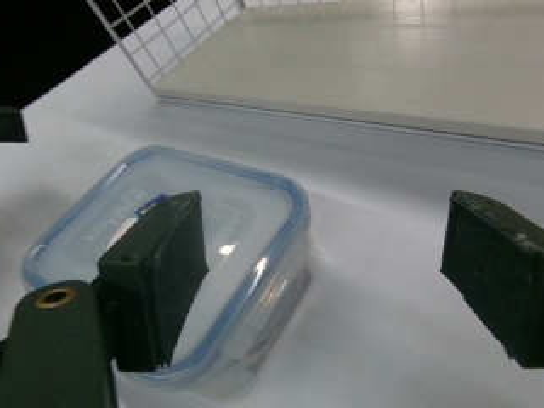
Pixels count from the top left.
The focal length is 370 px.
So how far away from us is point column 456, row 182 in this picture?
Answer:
7.2 inches.
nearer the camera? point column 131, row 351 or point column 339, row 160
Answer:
Point column 131, row 351.
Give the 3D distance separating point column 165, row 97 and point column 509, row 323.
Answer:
13.9 inches.
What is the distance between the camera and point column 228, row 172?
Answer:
6.7 inches.
